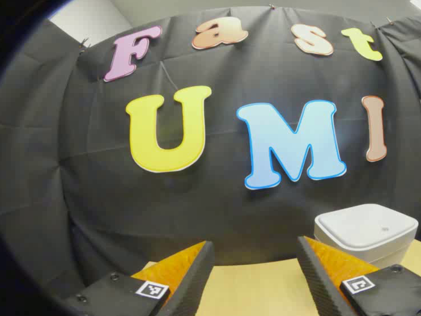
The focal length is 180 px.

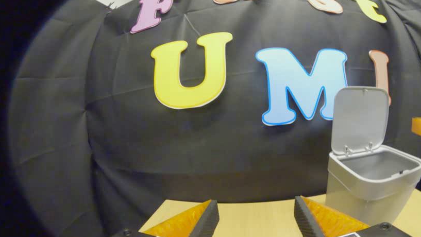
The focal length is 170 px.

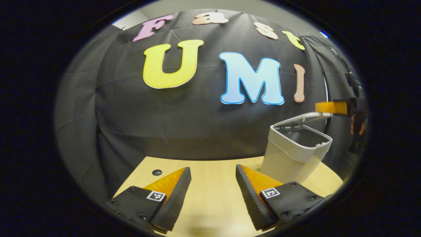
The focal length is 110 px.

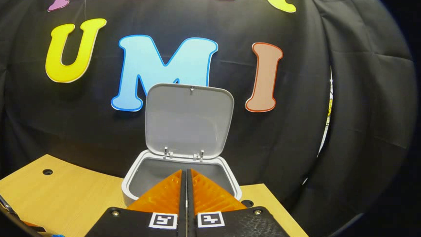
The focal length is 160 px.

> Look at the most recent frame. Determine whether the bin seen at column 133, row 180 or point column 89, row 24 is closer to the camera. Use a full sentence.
Looking at the bin seen at column 133, row 180 and point column 89, row 24, the camera sits closer to the bin seen at column 133, row 180.
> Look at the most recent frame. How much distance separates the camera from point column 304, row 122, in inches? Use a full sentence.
The image puts point column 304, row 122 at a depth of 23.5 inches.
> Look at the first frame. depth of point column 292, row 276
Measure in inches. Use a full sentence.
The camera is separated from point column 292, row 276 by 18.1 inches.
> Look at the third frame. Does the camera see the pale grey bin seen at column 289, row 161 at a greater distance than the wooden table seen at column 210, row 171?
nope
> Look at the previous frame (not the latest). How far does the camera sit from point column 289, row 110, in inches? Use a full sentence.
From the lens, point column 289, row 110 is about 19.1 inches away.
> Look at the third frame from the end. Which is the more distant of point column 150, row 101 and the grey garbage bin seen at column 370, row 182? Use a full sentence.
Of the two, point column 150, row 101 and the grey garbage bin seen at column 370, row 182, the farther is point column 150, row 101.
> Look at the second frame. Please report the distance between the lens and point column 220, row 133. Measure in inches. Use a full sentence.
The camera depth at point column 220, row 133 is 23.0 inches.
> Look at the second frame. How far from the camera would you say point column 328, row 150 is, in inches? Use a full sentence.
The distance from the camera to point column 328, row 150 is 18.6 inches.
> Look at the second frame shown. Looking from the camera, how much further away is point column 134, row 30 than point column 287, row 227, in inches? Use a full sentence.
Point column 134, row 30 is farther from the camera than point column 287, row 227 by 10.4 inches.
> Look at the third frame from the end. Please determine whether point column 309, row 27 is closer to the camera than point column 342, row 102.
nope
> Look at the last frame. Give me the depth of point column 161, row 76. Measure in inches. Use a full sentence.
The distance from the camera to point column 161, row 76 is 17.7 inches.
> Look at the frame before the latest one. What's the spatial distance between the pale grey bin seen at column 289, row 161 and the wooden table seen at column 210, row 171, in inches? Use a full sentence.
As the crow flies, the pale grey bin seen at column 289, row 161 to the wooden table seen at column 210, row 171 is 15.4 inches.
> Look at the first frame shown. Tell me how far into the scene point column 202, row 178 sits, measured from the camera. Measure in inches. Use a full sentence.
Point column 202, row 178 sits 23.4 inches from the camera.
